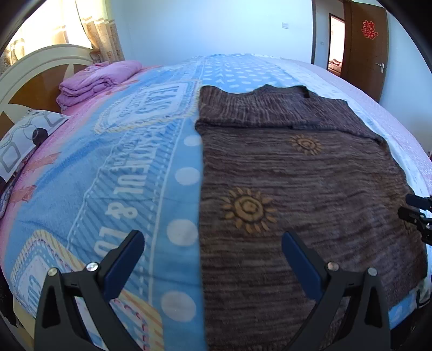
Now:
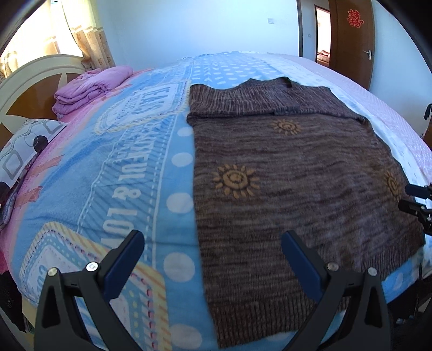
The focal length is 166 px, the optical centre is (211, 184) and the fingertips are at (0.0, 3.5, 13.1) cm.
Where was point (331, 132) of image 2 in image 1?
[352, 154]
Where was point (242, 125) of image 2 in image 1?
[257, 138]
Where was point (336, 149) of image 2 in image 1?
[357, 176]
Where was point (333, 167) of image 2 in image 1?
[353, 198]
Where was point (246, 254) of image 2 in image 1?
[254, 298]
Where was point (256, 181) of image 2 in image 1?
[272, 212]
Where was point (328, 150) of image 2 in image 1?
[349, 176]
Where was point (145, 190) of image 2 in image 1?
[143, 210]
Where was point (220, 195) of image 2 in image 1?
[231, 227]
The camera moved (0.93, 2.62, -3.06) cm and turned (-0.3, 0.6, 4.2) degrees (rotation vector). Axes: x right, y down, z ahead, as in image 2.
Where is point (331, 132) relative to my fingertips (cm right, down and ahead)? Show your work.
In image 1: (352, 154)
Lens distortion: too large to triangulate
Depth ≈ 22.3 cm
Right of the camera ≈ 21.2 cm
Down from the camera ≈ -9.2 cm
From the fingertips = (right, down, depth) - fingertips = (21.2, -9.2, 22.3) - (0.0, 3.5, 13.1) = (21.2, -12.7, 9.2) cm
Between the fingers? no
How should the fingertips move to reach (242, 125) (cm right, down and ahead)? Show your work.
In image 1: (257, 138)
Lens distortion: small
With the camera's turn undone = (257, 138) rotated by (0.3, -0.6, -4.2) degrees = (252, 134)
Shift in x = 252 - 242 = 10 px
Pixels from centre = 252 - 211 = 41 px
Depth = (focal length × move right - pixels from centre × move ahead) / shift = (166 × 0.93 - 41 × (-3.06)) / 10 = (154.38 - (-125.46)) / 10 = 279.84 / 10 = 28.0 cm
Right of the camera ≈ 5.6 cm
Down from the camera ≈ -10.6 cm
From the fingertips = (right, down, depth) - fingertips = (5.6, -10.6, 28.0) - (0.0, 3.5, 13.1) = (5.6, -14.1, 14.9) cm
Between the fingers? no
